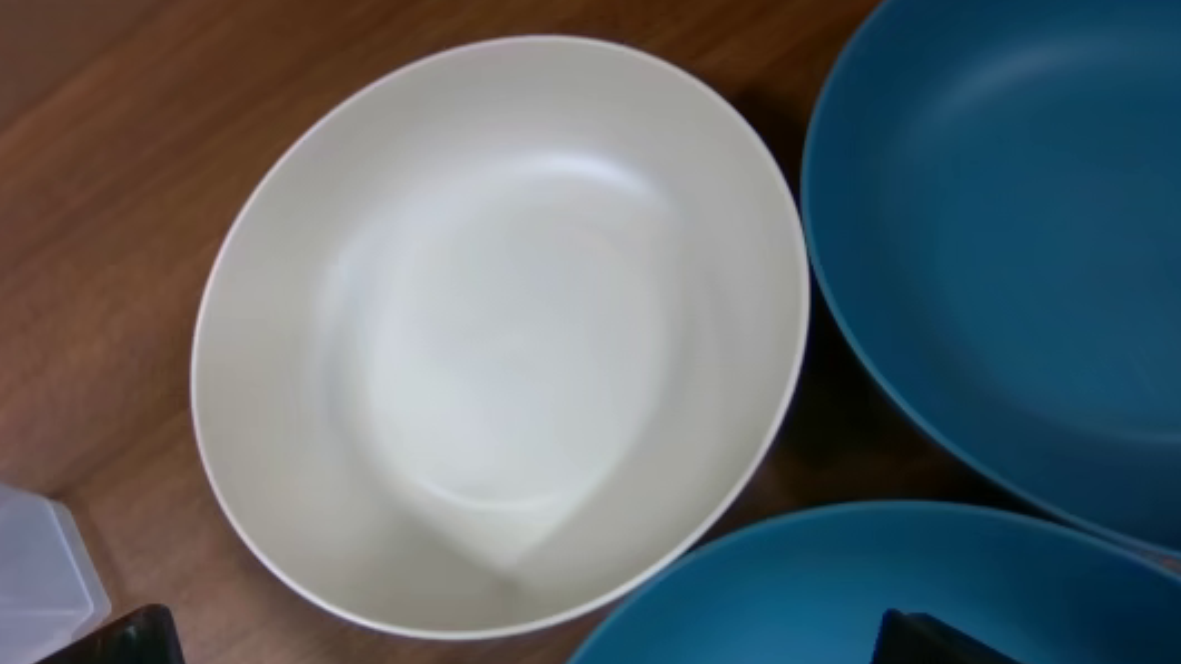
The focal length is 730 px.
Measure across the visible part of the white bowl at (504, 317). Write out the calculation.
Physical size ≈ 20.2 cm
Edges: (269, 568), (729, 108)
Size in the image = √((729 - 269)² + (568 - 108)²) = 651 px
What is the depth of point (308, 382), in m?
0.27
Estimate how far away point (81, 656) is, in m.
0.07
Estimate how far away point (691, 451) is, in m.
0.23
